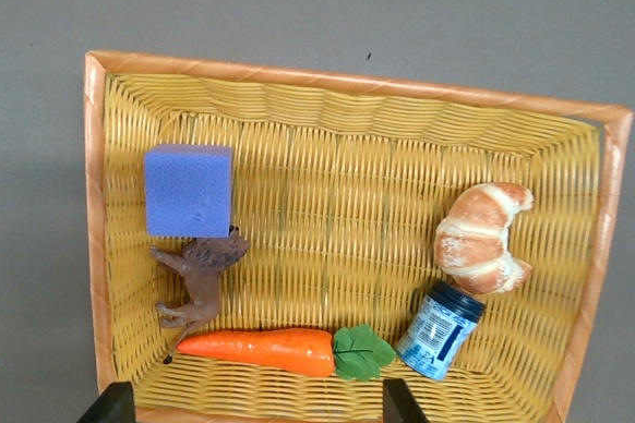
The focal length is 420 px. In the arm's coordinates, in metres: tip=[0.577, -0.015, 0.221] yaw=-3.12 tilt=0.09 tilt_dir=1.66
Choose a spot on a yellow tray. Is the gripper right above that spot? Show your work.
Yellow tray: pixel (352, 83)
Where the gripper would land: (271, 250)
Error right in the picture ≈ 0.059 m
Error up in the picture ≈ 0.133 m
Picture right, in the arm's axes = (cos(yaw), sin(yaw)) = (cos(-3.12), sin(-3.12)) = (-1.000, -0.022)
Picture up, in the arm's axes = (-sin(yaw), cos(yaw)) = (0.022, -1.000)
Move = error right * picture right + error up * picture up = 0.059 * (-1.000, -0.022) + 0.133 * (0.022, -1.000) = (-0.056, -0.134) m
New position = tip + move = (0.577, -0.015) + (-0.056, -0.134) = (0.521, -0.149) m
Distance to move = sqrt((-0.056)^2 + (-0.134)^2) = 0.145 m
Lined up (within 0.02 m)? 0.145 >= 0.02, so no
